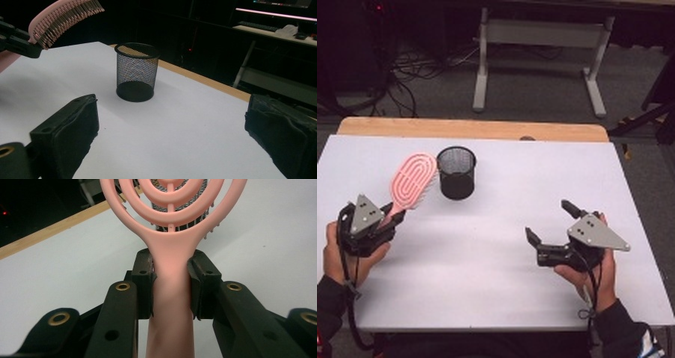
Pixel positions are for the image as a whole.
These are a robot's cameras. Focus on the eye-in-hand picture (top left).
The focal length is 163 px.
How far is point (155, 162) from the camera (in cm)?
21.8
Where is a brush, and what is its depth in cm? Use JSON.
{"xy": [63, 19], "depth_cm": 24.7}
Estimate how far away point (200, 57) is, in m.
1.983
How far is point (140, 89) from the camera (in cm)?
32.2
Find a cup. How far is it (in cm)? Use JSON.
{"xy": [136, 73], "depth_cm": 30.2}
